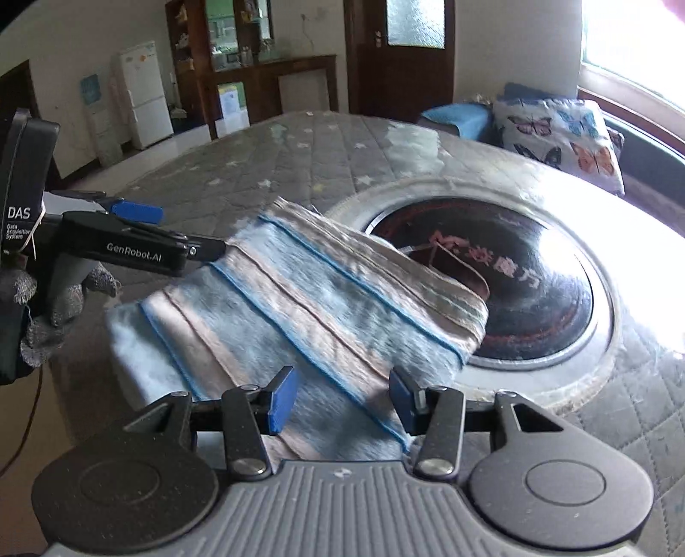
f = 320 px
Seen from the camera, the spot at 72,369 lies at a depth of 0.200 metres.
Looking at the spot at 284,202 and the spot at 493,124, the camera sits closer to the spot at 284,202.
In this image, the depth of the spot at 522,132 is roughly 1.123 metres.
